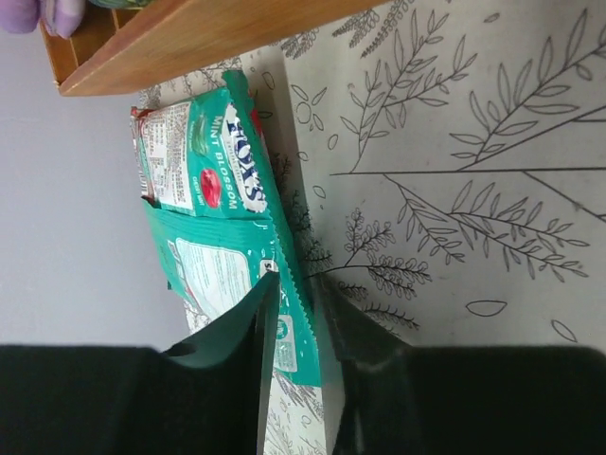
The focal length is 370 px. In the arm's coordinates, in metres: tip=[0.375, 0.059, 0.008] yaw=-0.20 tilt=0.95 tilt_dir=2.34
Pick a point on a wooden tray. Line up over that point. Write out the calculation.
Wooden tray: at (189, 38)
Spot straight below the gripper: (295, 278)
Error right in the image ≈ -0.021 m
Error up in the image ≈ 0.087 m
Image right, in the arm's axes = (cos(yaw), sin(yaw)) = (cos(-0.20), sin(-0.20)) = (0.980, -0.199)
Image up, in the arm's axes = (-sin(yaw), cos(yaw)) = (0.199, 0.980)
Move = error right × image right + error up × image up = -0.021 × (0.980, -0.199) + 0.087 × (0.199, 0.980) = (-0.003, 0.089) m
Goal = tip + move = (0.375, 0.059) + (-0.003, 0.089) = (0.372, 0.148) m
Distance to move = √((-0.003)² + 0.089²) = 0.089 m
Already lined up (within 0.02 m)? 0.089 ≥ 0.02, so no
